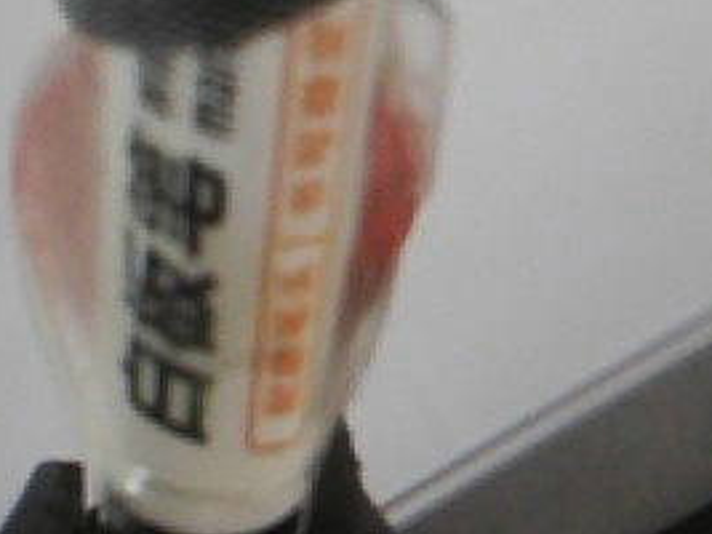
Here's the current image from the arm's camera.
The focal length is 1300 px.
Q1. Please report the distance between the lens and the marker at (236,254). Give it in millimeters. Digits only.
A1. 86

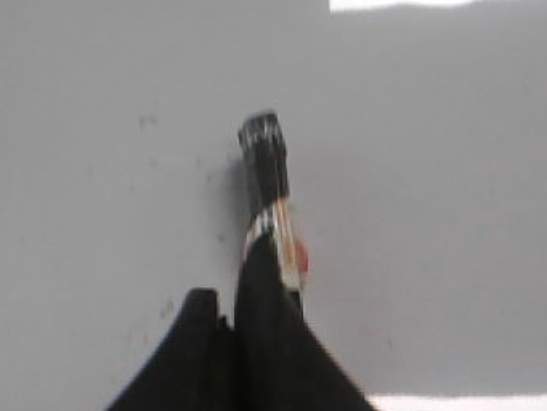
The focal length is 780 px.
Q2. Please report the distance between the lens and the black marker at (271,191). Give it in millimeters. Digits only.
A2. 368

